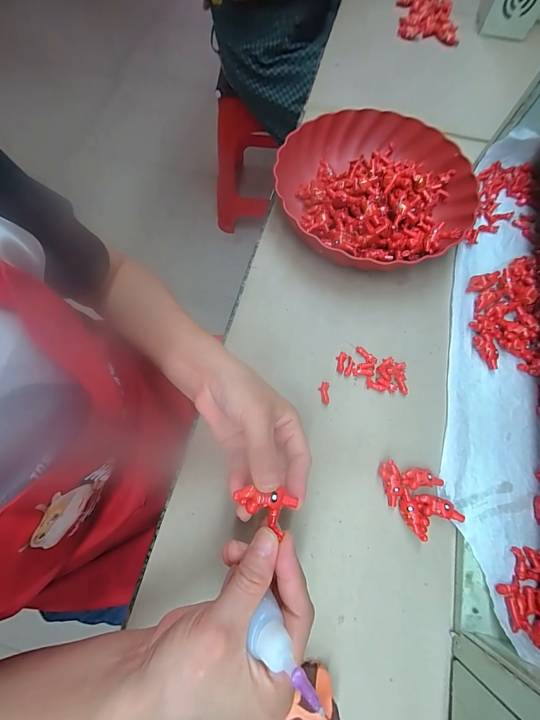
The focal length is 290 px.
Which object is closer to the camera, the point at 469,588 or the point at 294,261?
the point at 469,588

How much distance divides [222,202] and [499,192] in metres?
1.048

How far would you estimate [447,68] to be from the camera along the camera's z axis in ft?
1.781

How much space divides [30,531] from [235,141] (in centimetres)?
118.1

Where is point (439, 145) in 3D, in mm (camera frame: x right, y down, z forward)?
(219, -277, 378)

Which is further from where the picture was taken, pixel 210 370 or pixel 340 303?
pixel 340 303

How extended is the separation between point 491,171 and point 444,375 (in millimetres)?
292

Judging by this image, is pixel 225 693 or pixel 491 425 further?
pixel 491 425

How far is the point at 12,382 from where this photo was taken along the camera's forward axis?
0.569 ft

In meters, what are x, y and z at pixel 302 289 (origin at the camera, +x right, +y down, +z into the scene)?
(0.039, -0.087, 0.357)

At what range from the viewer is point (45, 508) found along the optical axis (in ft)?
0.654

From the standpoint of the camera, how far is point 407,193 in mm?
339

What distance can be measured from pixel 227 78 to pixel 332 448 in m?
0.989

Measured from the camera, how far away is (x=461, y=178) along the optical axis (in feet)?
1.209

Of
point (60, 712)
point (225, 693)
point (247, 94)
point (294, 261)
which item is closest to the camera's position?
point (225, 693)

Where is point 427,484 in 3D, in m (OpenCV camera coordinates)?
(0.150, 0.118, 0.278)

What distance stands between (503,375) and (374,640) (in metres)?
0.280

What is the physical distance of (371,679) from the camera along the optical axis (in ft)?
0.784

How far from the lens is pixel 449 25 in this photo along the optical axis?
1.661 ft

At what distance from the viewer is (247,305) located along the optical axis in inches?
13.86

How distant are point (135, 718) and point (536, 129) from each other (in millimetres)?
644

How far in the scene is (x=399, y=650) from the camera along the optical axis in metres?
0.246

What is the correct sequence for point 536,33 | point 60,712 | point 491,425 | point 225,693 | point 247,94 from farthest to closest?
point 247,94
point 536,33
point 491,425
point 60,712
point 225,693
